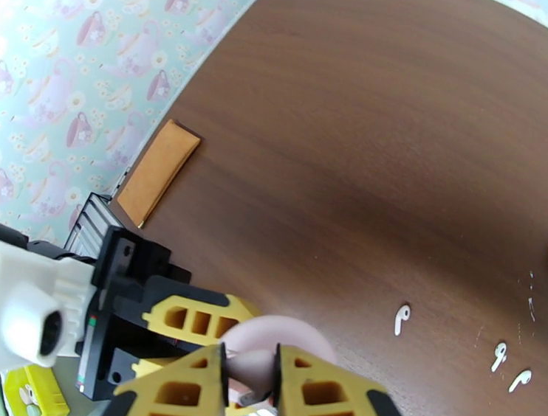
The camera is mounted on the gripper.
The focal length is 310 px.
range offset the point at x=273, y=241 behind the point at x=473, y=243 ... 0.09m
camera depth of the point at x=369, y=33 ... 0.42m
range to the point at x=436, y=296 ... 0.29m
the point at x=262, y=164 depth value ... 0.42m
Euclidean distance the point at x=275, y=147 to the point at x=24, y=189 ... 0.45m
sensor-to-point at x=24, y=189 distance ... 0.42m
